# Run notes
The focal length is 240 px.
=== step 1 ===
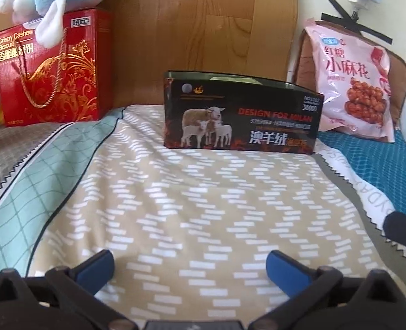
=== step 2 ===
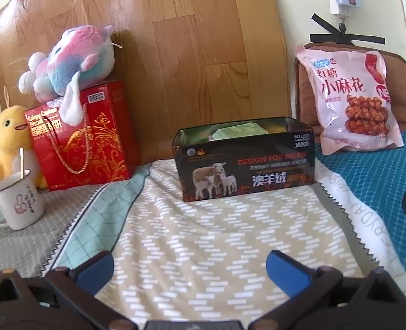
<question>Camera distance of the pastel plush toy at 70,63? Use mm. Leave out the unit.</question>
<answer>356</answer>
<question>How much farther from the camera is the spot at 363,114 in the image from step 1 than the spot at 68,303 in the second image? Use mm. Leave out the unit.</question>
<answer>327</answer>
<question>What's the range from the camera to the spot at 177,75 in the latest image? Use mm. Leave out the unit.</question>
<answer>500</answer>
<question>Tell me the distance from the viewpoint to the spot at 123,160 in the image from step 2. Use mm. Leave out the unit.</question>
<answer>464</answer>
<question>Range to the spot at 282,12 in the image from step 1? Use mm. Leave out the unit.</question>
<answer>398</answer>
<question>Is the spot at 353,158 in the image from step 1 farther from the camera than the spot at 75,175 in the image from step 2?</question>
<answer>no</answer>
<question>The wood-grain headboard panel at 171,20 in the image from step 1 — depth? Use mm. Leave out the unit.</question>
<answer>410</answer>
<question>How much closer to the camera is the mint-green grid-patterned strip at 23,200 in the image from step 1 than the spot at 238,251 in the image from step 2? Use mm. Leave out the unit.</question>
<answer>73</answer>
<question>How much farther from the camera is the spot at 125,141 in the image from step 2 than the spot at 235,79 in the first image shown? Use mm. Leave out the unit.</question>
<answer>127</answer>
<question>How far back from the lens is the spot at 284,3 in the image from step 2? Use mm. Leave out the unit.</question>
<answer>439</answer>
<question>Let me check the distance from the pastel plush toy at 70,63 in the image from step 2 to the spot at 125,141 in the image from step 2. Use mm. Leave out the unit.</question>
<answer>194</answer>
